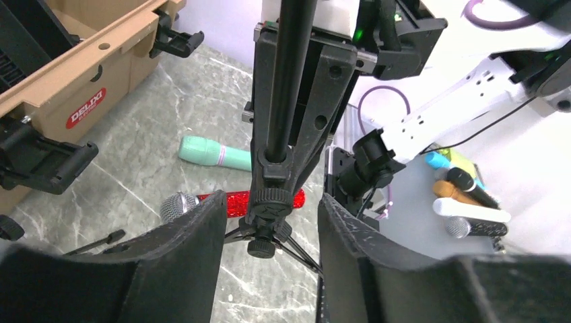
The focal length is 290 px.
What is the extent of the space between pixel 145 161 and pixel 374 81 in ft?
1.884

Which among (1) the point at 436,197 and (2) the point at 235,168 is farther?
(1) the point at 436,197

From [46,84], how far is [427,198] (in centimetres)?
74.9

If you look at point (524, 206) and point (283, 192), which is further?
point (524, 206)

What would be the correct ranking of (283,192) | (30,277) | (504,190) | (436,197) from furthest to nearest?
(504,190), (436,197), (283,192), (30,277)

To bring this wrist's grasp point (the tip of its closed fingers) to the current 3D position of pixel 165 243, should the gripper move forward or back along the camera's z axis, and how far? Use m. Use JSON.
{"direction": "back", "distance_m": 0.070}

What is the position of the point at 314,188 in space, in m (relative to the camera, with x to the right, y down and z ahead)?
(0.059, 0.050, 0.576)

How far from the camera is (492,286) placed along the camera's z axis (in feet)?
0.104

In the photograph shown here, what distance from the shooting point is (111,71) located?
38.9cm

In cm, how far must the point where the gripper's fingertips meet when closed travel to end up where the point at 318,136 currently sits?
5.9

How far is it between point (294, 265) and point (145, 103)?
37.5cm

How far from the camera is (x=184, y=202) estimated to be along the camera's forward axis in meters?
0.385

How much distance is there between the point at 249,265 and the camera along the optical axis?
429mm

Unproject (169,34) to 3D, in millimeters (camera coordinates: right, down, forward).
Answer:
(-172, -192, 431)

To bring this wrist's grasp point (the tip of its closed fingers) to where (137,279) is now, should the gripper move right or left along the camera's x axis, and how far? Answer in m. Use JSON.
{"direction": "left", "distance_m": 0.022}

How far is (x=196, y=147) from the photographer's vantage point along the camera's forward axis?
459 mm

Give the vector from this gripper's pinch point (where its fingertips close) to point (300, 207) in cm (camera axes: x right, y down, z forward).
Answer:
(3.4, 6.0, 35.9)

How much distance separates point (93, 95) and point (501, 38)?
487 mm

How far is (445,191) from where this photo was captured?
0.720 m

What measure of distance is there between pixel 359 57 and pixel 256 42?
6.4cm

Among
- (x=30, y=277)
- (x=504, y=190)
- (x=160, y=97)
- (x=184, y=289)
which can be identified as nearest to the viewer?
(x=30, y=277)

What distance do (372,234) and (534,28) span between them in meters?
0.350

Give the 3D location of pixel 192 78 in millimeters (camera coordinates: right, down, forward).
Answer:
(-188, -174, 594)

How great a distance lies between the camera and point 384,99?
77.5 cm

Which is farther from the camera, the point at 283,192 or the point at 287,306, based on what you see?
the point at 287,306

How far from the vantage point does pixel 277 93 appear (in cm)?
11.5

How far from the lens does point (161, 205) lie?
15.36 inches
